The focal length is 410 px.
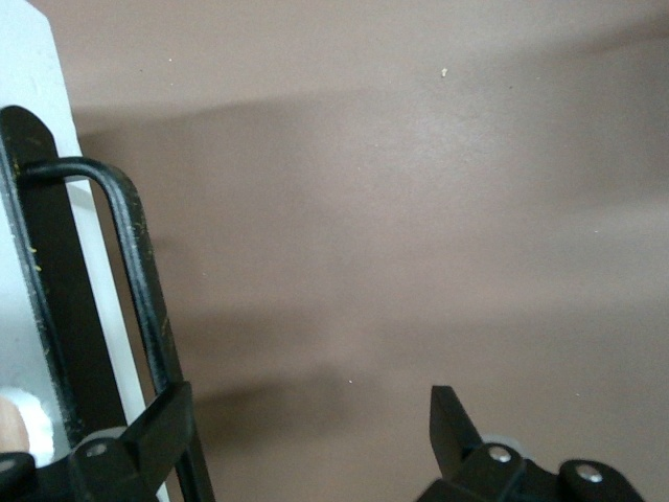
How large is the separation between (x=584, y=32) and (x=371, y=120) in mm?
167

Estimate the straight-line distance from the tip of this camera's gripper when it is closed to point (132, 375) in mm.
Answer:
91

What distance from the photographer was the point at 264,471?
0.310 meters

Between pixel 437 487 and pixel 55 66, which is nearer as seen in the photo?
pixel 437 487

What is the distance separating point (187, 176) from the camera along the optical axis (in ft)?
0.962

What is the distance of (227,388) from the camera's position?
30.5cm

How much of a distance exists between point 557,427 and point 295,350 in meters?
0.211

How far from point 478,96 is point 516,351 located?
0.630 feet

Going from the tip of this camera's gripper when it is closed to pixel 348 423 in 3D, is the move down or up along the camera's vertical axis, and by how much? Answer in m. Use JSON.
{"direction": "down", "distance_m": 0.065}

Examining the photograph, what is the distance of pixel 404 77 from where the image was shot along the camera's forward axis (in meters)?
0.291

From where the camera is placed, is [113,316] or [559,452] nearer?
[113,316]

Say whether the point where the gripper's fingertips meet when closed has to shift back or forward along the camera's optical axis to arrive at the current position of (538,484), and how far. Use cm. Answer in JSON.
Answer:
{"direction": "back", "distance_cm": 6.4}

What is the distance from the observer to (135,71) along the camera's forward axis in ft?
0.944

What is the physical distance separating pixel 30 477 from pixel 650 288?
0.375 m

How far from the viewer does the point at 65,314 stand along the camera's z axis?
0.518 feet

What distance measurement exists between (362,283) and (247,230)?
9.3 centimetres

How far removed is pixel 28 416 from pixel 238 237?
0.172 metres

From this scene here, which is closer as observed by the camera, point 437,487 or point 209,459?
point 437,487

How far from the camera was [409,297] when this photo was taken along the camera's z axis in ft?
0.991

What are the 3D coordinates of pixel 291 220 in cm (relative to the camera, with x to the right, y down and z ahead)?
(-3.4, -2.6, 29.7)

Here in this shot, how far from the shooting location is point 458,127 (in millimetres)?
294

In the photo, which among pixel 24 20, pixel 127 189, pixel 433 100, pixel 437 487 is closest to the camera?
pixel 437 487

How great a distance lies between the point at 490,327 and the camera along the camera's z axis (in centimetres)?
30.4

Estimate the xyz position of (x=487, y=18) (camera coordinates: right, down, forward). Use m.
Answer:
(0.108, -0.171, 0.289)

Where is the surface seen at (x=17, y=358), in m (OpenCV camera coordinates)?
(-0.117, 0.038, 0.147)

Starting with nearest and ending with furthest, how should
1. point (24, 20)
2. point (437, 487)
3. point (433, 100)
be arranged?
point (437, 487), point (24, 20), point (433, 100)

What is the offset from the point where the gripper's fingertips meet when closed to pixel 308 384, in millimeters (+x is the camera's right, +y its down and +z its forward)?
(-11, 35, 141)
